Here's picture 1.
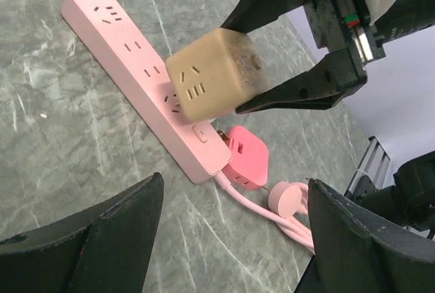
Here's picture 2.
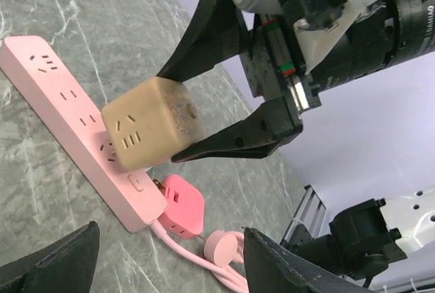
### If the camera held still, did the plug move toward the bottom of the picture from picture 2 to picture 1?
no

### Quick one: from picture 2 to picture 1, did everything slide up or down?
up

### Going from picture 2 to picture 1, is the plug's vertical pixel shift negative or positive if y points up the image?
positive

